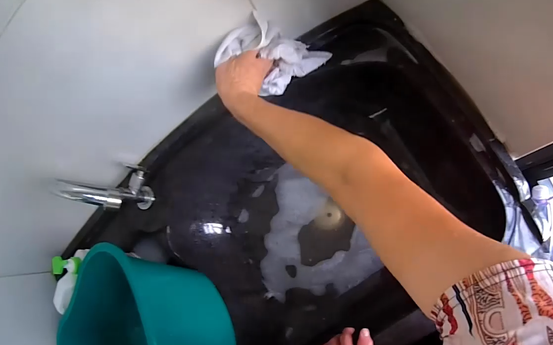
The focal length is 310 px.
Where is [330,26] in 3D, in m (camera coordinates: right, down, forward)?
(0.087, -0.271, 0.510)

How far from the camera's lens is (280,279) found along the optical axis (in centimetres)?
65.0

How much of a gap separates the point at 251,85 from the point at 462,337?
393 millimetres

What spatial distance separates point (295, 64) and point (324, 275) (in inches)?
16.95

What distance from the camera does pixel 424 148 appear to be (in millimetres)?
507

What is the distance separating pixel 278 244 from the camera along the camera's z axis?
26.03 inches

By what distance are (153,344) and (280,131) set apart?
309 millimetres

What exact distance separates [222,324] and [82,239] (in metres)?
0.390

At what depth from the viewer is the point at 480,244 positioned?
0.155 metres

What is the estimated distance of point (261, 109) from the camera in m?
0.372

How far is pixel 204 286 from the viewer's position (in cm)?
53.0

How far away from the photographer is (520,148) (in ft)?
1.208

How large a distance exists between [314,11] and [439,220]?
40.3 centimetres

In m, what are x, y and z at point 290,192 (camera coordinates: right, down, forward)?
(0.030, 0.045, 0.669)

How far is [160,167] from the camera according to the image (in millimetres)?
568

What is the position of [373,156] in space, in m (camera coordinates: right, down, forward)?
(0.087, -0.016, 0.267)

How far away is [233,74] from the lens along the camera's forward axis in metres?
0.407
